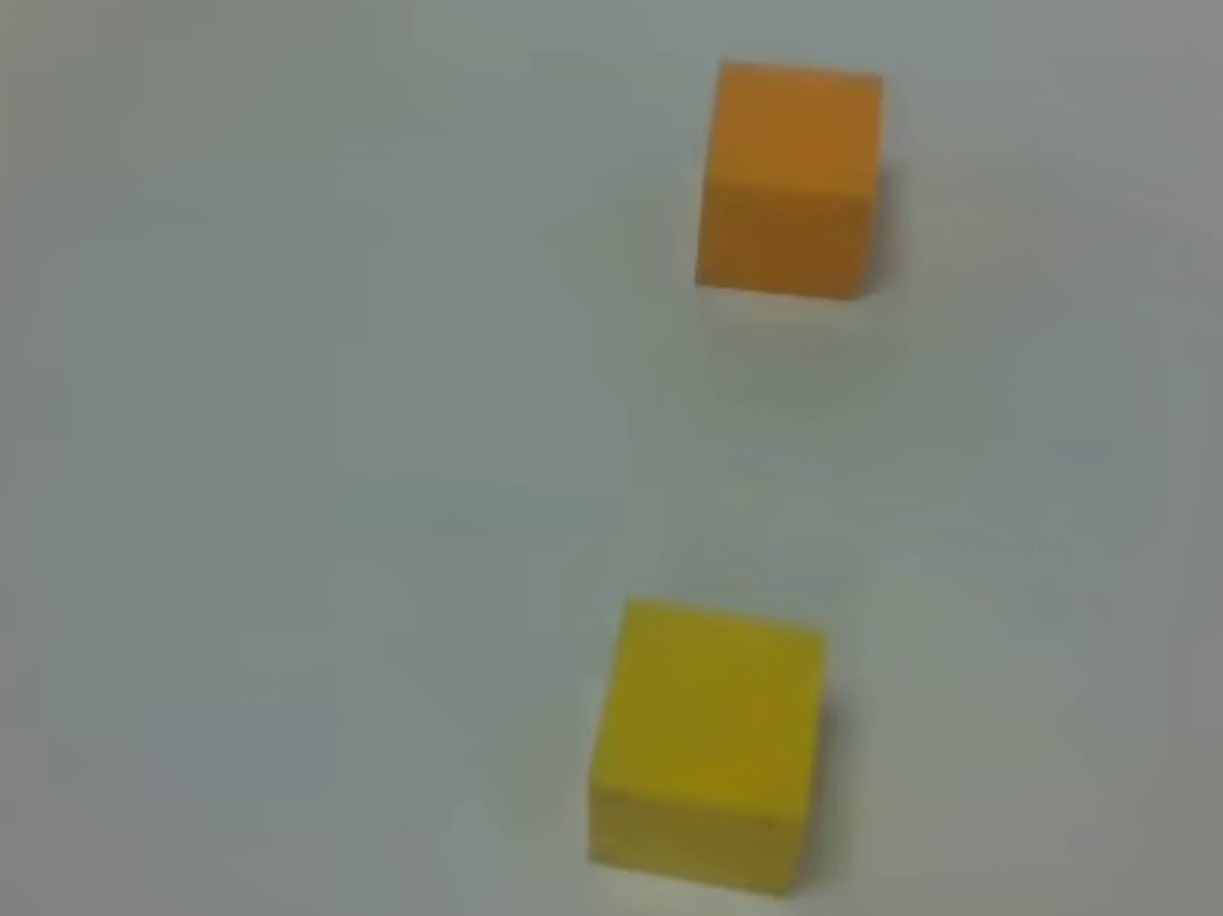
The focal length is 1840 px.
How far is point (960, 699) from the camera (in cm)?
39.9
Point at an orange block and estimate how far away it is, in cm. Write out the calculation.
Location: (796, 131)
Edge pixels: (780, 293), (802, 70)
Span in pixels = √((802 - 780)² + (293 - 70)²) = 224 px
True span ≈ 5.5 cm
Distance = focal length × true span / span in pixels = 1840 × 5.5 / 224 = 45.2 cm
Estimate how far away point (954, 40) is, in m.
0.532
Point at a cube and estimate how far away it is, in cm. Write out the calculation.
Location: (708, 726)
Edge pixels: (685, 879), (730, 613)
Span in pixels = √((730 - 685)² + (879 - 613)²) = 270 px
True span ≈ 5.4 cm
Distance = focal length × true span / span in pixels = 1840 × 5.4 / 270 = 36.8 cm
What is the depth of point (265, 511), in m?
0.431
